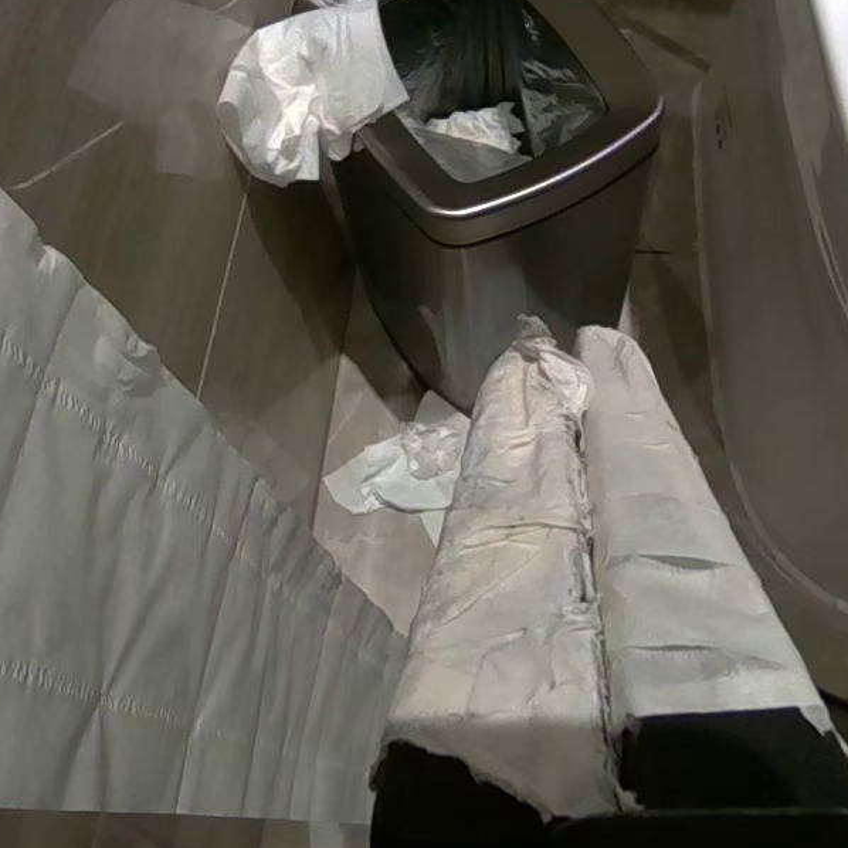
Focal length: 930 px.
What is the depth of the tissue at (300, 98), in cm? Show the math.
True size ≈ 10.6 cm
Edge pixels: (220, 127), (394, 66)
Size in pixels = √((394 − 220)² + (127 − 66)²) = 184 px
Distance from the camera = focal length × true size / size in pixels = 930 × 10.6 / 184 = 53.6 cm
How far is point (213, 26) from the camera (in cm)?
49.5
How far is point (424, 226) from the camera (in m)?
0.541
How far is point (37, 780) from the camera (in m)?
0.186
